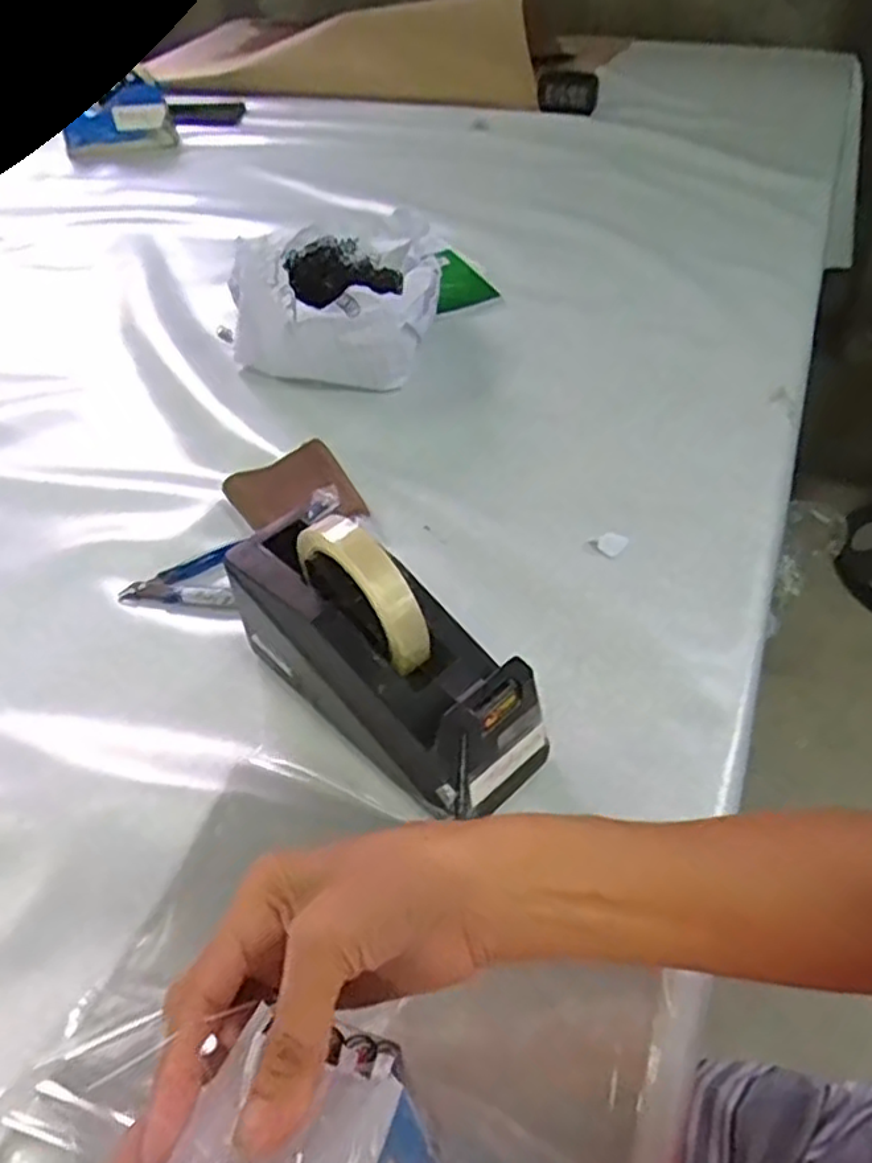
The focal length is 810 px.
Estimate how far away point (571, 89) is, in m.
1.186
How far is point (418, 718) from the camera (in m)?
0.420
